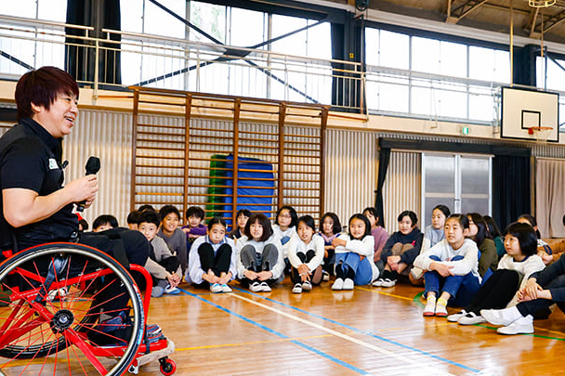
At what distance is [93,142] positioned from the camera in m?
7.59

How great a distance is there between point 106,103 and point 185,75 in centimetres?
161

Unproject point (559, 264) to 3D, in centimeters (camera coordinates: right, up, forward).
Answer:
(171, -47, 316)

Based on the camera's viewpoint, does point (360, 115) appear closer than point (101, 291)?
No

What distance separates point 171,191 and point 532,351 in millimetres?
6039

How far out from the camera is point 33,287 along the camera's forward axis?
5.65 ft

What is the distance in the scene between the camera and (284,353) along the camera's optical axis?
2.51m

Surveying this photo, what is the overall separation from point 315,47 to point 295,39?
43cm

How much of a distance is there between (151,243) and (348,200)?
5328mm

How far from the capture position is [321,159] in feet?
27.3

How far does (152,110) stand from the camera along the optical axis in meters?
7.36

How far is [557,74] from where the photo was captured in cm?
1181

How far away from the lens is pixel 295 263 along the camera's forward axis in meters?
4.68

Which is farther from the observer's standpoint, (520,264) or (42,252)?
(520,264)

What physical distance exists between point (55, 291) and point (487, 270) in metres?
3.43

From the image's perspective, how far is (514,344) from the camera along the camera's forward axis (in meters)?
2.78

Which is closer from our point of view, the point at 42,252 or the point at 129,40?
the point at 42,252

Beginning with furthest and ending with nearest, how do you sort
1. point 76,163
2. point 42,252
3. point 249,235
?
point 76,163 → point 249,235 → point 42,252

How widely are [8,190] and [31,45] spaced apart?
6.75m

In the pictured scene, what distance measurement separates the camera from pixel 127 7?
26.9 feet

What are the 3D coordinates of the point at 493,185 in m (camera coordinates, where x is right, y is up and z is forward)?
(4.33, 0.06, 10.49)

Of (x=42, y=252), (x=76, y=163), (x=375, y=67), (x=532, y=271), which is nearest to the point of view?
(x=42, y=252)

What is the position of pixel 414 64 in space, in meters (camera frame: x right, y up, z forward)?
(2.71, 2.53, 10.51)
